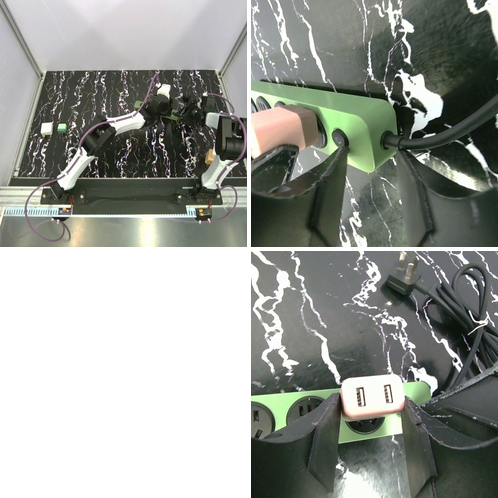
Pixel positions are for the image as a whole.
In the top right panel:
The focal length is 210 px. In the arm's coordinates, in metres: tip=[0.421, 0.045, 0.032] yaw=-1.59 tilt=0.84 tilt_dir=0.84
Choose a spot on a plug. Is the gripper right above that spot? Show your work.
Plug: at (275, 129)
Spot straight below the gripper: (371, 150)
Gap right in the image ≈ -0.038 m
Gap up in the image ≈ 0.022 m
Image right, in the arm's axes = (cos(yaw), sin(yaw)) = (cos(-1.59), sin(-1.59)) = (-0.019, -1.000)
Image up, in the arm's axes = (-sin(yaw), cos(yaw)) = (1.000, -0.019)
Move = gap right * image right + gap up * image up = -0.038 * (-0.019, -1.000) + 0.022 * (1.000, -0.019) = (0.023, 0.038) m
Target = tip + move = (0.421, 0.045) + (0.023, 0.038) = (0.444, 0.083) m
Length of the move = sqrt(0.023^2 + 0.038^2) = 0.044 m
Lined up (within 0.02 m)? 0.044 >= 0.02, so no
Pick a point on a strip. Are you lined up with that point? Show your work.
Strip: at (361, 126)
Spot straight below the gripper: (371, 150)
Gap right in the image ≈ 0.006 m (as if seen from straight overhead; perspective puts the point's pixel left of the landing spot)
Gap up in the image ≈ 0.025 m
Image right, in the arm's axes = (cos(yaw), sin(yaw)) = (cos(-1.59), sin(-1.59)) = (-0.019, -1.000)
Image up, in the arm's axes = (-sin(yaw), cos(yaw)) = (1.000, -0.019)
Move = gap right * image right + gap up * image up = 0.006 * (-0.019, -1.000) + 0.025 * (1.000, -0.019) = (0.025, -0.006) m
Target = tip + move = (0.421, 0.045) + (0.025, -0.006) = (0.446, 0.039) m
Length of the move = sqrt(0.025^2 + (-0.006)^2) = 0.026 m
Lined up (within 0.02 m)? 0.026 >= 0.02, so no
